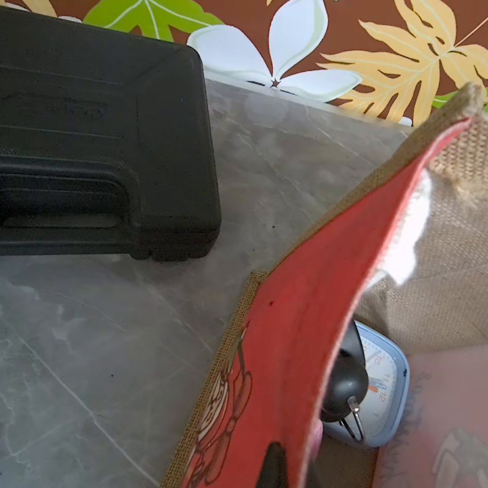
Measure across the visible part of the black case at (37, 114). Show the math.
Real span ≈ 18.7 cm
Endpoints: (6, 255), (58, 19)
Span in pixels = √((58 − 6)² + (255 − 19)²) = 242 px
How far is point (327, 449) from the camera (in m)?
0.30
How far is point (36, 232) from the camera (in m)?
0.24
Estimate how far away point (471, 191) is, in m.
0.14
